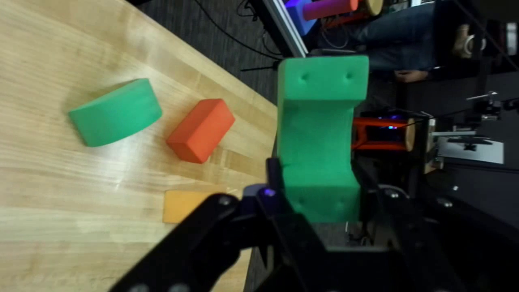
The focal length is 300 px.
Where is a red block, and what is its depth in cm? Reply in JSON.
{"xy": [193, 140], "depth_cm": 32.6}
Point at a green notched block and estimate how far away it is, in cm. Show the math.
Location: (321, 81)
Edge pixels: (320, 222), (323, 57)
Apparent span = √((323 − 320)² + (222 − 57)²) = 165 px
True span ≈ 7.9 cm
Depth = focal length × true span ÷ apparent span = 300 × 7.9 ÷ 165 = 14.4 cm
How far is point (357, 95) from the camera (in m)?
0.140
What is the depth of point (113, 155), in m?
0.295
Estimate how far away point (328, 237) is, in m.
3.213
